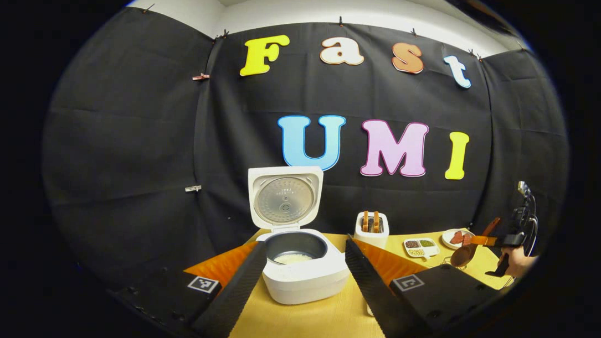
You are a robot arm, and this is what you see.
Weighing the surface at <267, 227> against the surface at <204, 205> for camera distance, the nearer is the surface at <267, 227>.
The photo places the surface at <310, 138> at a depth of 85.8 cm.
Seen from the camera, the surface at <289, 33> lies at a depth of 76.0 cm.
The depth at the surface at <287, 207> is 59.3 cm.
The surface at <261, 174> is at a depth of 50.4 cm.
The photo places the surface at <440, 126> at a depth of 71.6 cm.
